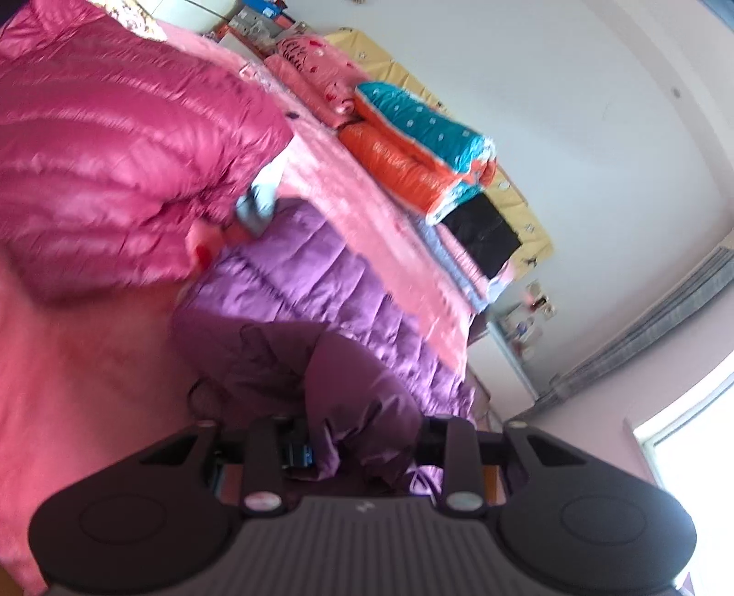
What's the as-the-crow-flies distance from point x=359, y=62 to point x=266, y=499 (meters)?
2.152 m
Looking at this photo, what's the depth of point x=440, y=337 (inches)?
35.3 in
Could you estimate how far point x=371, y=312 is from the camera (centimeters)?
48.8 cm
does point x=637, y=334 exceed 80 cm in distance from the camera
Yes
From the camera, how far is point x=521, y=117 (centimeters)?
151.5 cm
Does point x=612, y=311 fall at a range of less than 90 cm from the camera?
No
